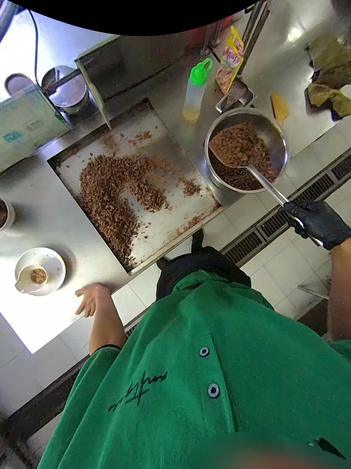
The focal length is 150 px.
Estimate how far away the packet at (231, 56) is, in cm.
64.6
